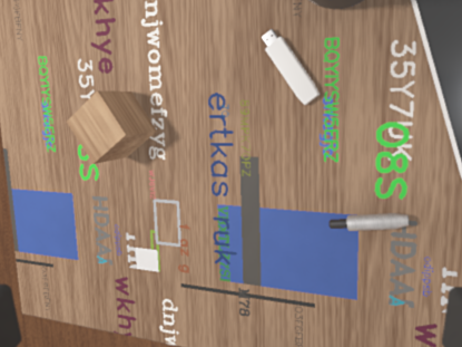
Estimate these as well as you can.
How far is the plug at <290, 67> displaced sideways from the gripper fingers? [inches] 0.7 inches to the right to line up with the plug at <290, 67>.
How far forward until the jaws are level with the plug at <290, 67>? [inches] 6.7 inches ahead.
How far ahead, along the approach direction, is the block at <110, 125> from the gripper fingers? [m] About 0.174 metres.
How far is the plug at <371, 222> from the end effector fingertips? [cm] That's about 15.7 centimetres.
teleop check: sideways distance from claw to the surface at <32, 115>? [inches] Just about 6.7 inches to the left.
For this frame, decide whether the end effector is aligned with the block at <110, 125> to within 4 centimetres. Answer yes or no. no
